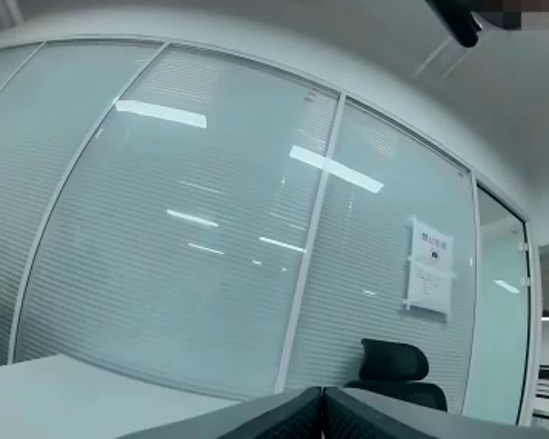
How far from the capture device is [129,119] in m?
1.144

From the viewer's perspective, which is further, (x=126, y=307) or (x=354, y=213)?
(x=354, y=213)

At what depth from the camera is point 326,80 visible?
1.481 m

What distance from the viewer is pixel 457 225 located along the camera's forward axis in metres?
1.271

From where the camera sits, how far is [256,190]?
1082 millimetres

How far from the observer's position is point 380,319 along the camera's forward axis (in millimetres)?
939

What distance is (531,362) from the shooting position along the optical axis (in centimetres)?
99.2

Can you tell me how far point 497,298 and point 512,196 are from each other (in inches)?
45.81

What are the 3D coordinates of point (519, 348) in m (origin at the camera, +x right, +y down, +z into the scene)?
(2.038, 0.981, 1.070)

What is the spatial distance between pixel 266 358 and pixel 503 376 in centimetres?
188.4

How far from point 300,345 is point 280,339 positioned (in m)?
0.090

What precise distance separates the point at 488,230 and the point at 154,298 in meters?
2.250

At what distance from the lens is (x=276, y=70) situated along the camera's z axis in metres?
1.450

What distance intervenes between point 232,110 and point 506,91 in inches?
113.57

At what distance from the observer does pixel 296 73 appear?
1454 mm

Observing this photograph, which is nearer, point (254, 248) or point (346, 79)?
point (254, 248)

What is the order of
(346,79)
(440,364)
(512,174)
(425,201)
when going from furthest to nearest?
(512,174) > (346,79) > (425,201) > (440,364)

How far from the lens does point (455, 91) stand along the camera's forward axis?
1.936m

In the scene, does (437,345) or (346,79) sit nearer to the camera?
(437,345)

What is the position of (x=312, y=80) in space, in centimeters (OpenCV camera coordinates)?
(21.5, -90.6, 145.5)

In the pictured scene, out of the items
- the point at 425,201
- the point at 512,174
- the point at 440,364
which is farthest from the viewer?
the point at 512,174

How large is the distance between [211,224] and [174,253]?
0.189 metres

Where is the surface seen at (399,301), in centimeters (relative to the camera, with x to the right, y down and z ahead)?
(61.7, 39.1, 99.2)
